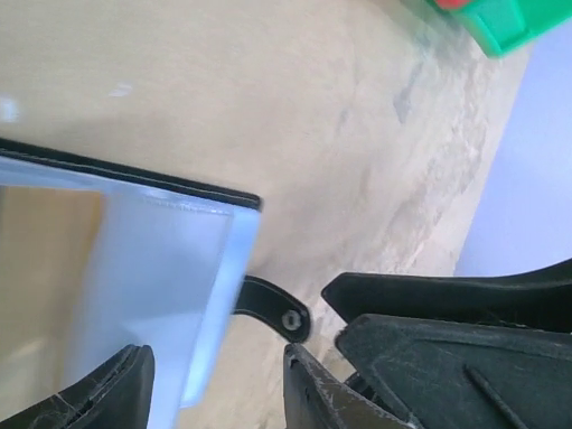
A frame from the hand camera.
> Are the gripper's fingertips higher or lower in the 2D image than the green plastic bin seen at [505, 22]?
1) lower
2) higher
1
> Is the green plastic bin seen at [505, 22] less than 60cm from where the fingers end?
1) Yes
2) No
1
